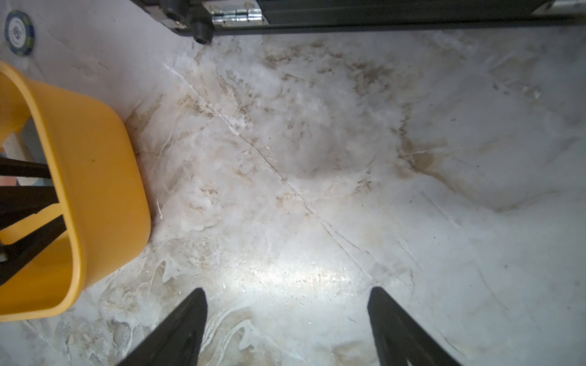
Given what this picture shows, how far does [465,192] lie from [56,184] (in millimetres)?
250

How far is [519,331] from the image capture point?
12.9cm

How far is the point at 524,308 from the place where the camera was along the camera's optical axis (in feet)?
0.414

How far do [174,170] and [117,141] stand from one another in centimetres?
4.8

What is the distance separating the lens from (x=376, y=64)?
13.1 centimetres

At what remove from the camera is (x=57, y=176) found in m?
0.124

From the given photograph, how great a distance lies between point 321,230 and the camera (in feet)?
0.504

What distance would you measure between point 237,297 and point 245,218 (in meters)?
0.068

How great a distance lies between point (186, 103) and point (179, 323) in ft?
0.499

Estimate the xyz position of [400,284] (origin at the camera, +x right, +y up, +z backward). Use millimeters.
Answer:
(78, -67, -144)

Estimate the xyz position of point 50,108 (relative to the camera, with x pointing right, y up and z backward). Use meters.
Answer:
(-0.150, 0.043, -0.129)

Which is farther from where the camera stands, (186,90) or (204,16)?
(186,90)

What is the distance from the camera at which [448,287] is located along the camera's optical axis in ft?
0.446

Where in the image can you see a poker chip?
[19,31]

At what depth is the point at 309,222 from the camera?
15.5cm

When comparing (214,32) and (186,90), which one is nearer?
(214,32)

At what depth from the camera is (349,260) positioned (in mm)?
151
